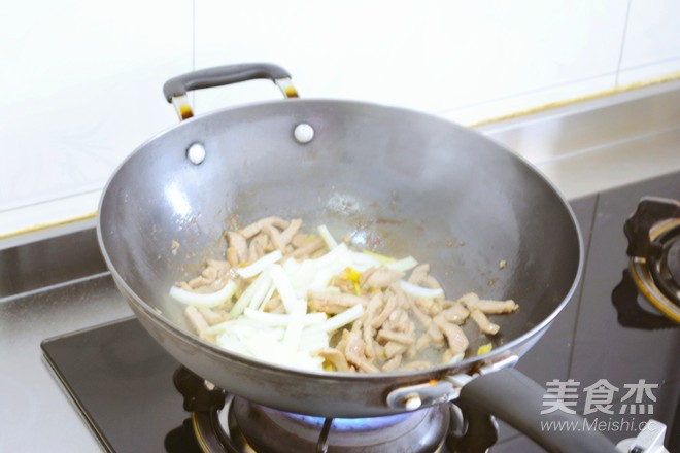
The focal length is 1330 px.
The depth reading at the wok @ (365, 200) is 105.4 centimeters.
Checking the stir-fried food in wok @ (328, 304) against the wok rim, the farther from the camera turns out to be the stir-fried food in wok.
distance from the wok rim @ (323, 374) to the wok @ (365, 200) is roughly 30.8 centimeters
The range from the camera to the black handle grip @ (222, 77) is 95.8 centimeters.
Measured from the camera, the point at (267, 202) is 104.0 centimeters away.
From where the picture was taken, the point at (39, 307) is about 100.7 centimeters away.
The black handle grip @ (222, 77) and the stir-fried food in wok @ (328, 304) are 18.0 centimeters apart.
